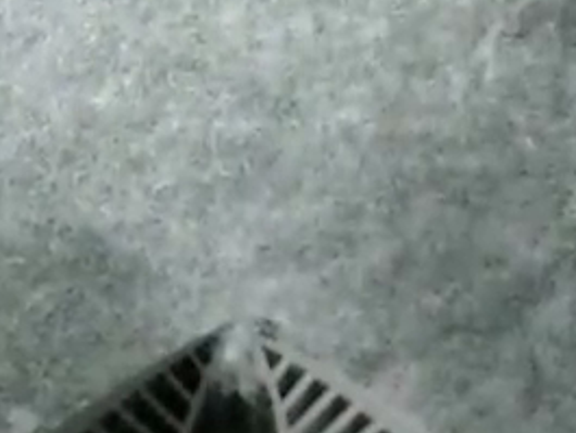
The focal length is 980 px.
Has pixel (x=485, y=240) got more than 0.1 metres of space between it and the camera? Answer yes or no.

yes

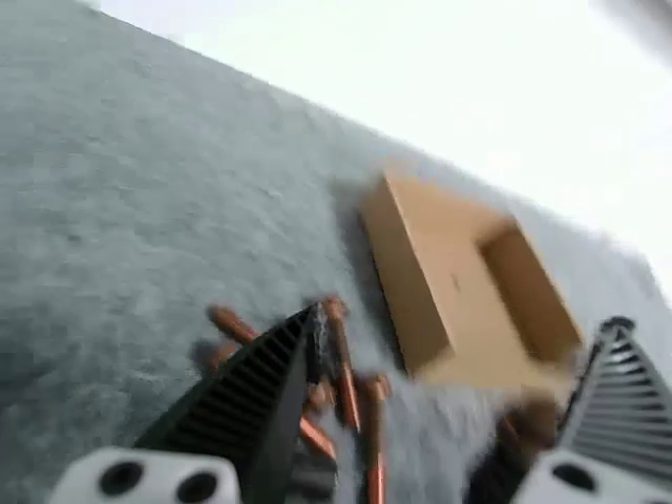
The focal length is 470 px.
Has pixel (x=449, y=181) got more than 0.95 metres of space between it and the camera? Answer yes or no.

no

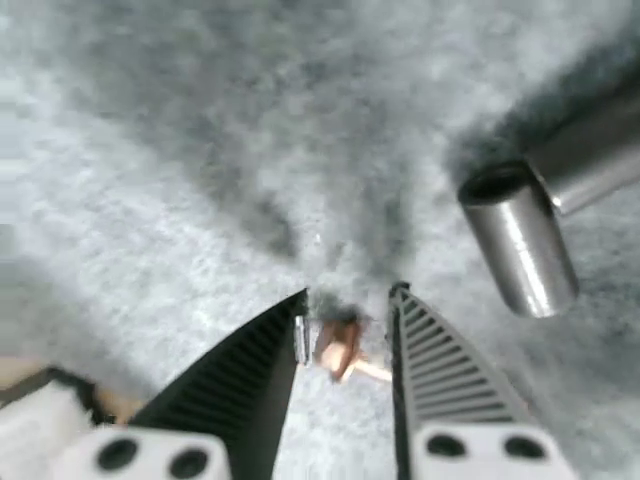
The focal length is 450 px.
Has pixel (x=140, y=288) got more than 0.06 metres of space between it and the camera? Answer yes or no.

yes

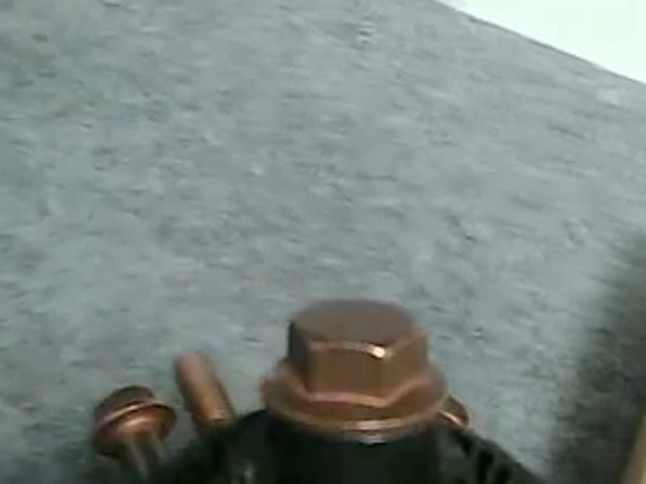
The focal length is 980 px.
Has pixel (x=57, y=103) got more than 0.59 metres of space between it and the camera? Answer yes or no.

no

